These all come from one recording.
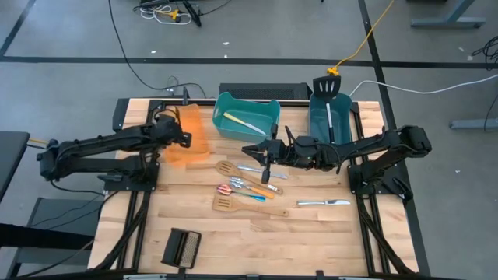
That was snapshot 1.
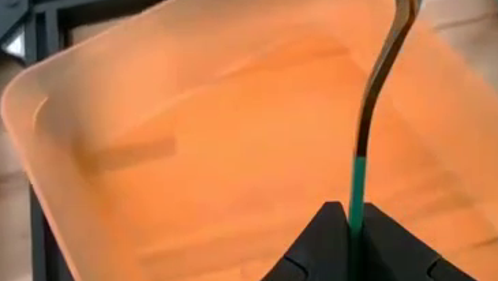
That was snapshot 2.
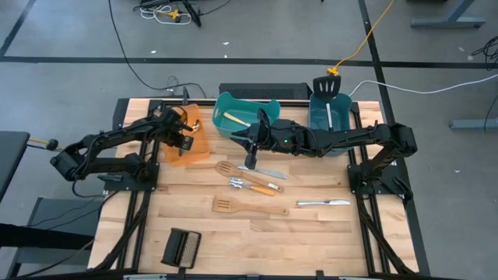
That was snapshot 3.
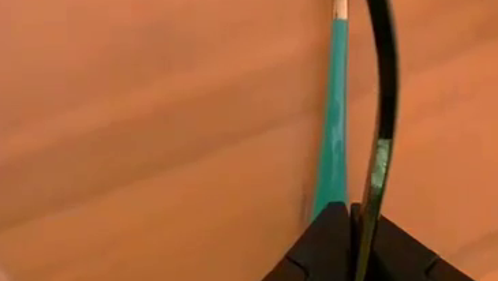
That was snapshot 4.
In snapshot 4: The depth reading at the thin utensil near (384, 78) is 12.3 cm.
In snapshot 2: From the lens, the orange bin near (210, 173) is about 24.8 cm away.
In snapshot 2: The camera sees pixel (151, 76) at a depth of 26.0 cm.
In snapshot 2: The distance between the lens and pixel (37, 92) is 21.9 cm.
